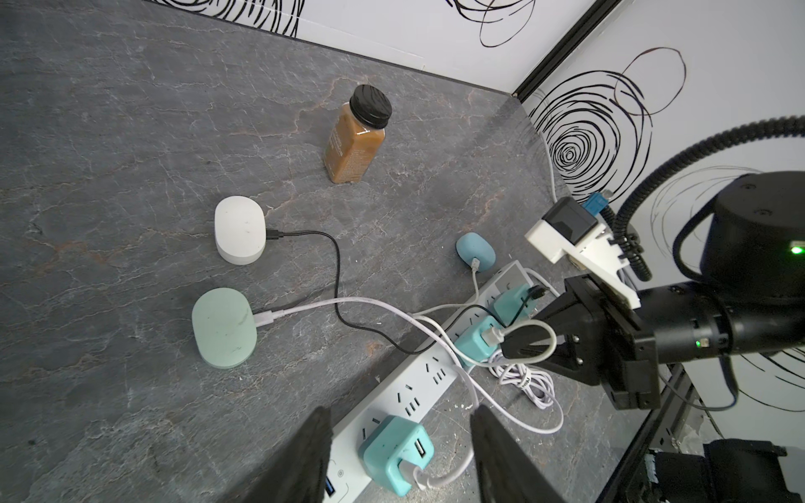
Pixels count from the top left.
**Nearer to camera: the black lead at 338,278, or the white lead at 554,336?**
The white lead is nearer.

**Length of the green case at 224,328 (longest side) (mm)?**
around 60 mm

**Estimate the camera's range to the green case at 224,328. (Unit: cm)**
21.8 cm.

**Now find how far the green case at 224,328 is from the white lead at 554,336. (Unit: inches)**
roughly 10.8 in

